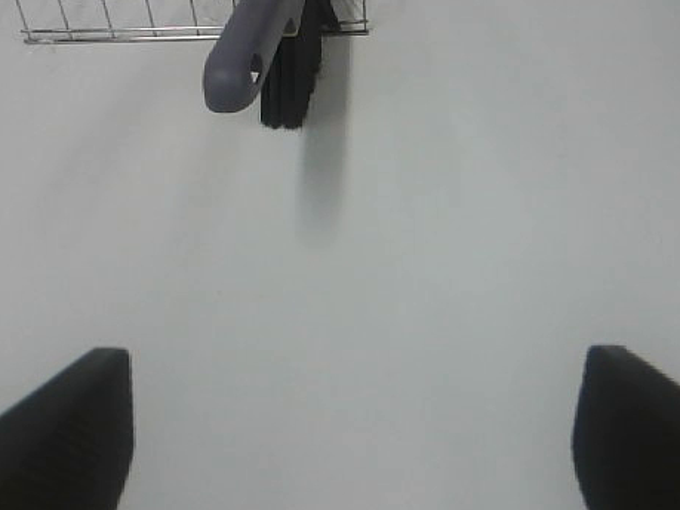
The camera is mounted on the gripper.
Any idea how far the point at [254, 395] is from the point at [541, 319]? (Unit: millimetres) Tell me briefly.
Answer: Going straight from the point at [254, 395] to the point at [541, 319] covers 171 millimetres.
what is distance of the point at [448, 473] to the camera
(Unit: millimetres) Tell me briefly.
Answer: From the lens, the point at [448, 473] is about 379 millimetres away.
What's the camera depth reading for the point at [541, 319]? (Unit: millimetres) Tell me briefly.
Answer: The z-distance from the camera to the point at [541, 319] is 437 millimetres.
